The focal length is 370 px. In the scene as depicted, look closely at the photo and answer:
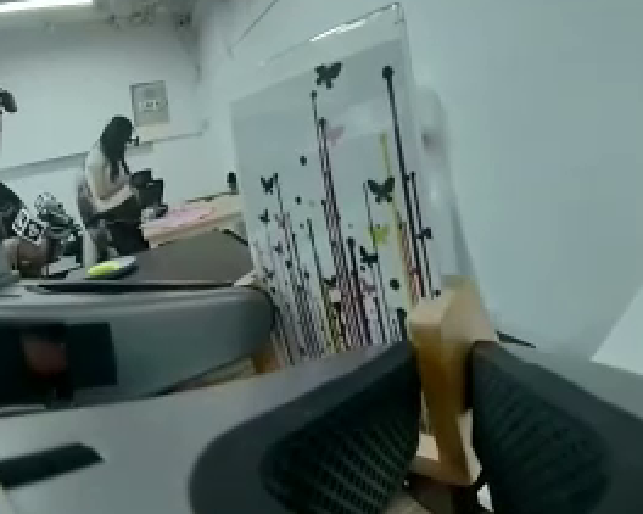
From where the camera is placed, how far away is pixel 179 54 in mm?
4672

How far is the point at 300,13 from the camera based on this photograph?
1939 mm

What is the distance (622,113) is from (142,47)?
5485mm

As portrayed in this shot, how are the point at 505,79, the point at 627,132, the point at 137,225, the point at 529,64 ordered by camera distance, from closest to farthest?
the point at 627,132
the point at 529,64
the point at 505,79
the point at 137,225

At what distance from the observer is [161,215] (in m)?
2.941

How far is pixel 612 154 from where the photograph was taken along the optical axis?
723 mm

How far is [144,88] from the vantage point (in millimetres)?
4630

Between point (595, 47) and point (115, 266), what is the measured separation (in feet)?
6.505

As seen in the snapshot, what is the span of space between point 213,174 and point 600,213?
511.9 centimetres

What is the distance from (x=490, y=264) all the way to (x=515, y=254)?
0.132 metres

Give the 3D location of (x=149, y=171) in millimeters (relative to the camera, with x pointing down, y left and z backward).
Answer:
(-843, 1909, -4043)

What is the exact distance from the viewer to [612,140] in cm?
70.7

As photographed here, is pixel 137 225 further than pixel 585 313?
Yes

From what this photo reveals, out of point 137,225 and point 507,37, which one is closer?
point 507,37

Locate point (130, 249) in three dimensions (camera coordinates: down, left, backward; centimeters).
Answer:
(-0.8, 143.1, -283.0)

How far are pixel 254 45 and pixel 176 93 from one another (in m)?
2.574

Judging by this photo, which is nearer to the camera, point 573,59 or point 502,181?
point 573,59

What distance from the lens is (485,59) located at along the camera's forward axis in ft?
3.159

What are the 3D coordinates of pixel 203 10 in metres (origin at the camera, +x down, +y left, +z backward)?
(-2.817, 1.616, -3.932)

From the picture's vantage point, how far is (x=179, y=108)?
4896 mm

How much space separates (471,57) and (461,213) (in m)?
0.590

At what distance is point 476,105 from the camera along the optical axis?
42.27 inches

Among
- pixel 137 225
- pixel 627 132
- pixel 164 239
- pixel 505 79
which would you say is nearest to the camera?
pixel 627 132
